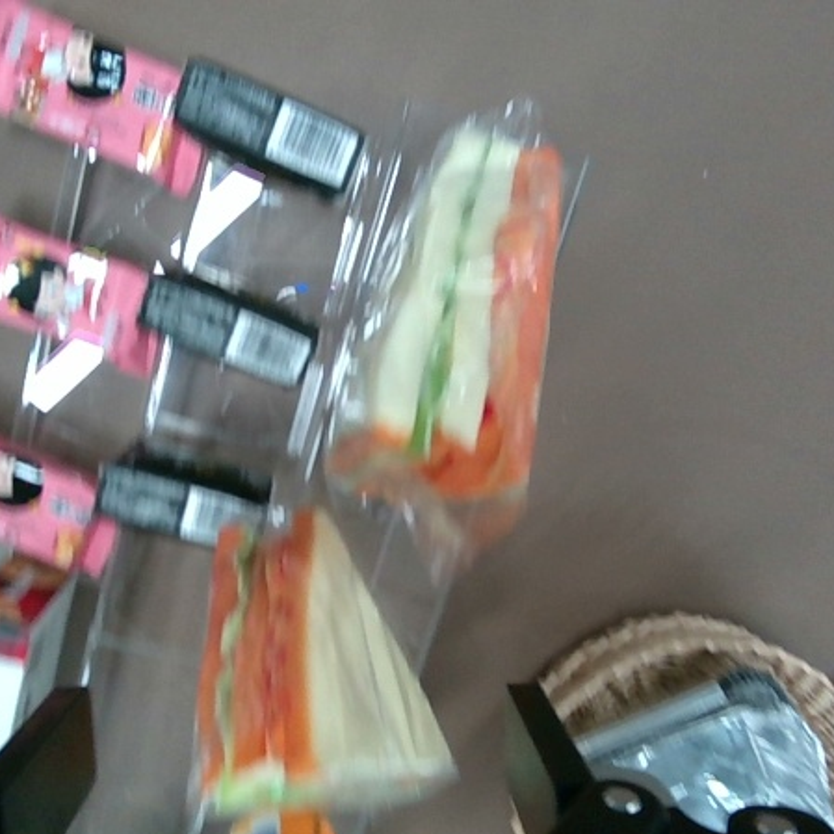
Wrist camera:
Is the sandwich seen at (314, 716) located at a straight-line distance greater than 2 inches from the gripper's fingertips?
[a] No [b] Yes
[b]
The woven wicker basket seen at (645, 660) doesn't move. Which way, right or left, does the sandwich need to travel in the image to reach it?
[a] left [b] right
[b]
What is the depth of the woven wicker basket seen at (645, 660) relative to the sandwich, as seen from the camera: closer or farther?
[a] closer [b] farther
[b]
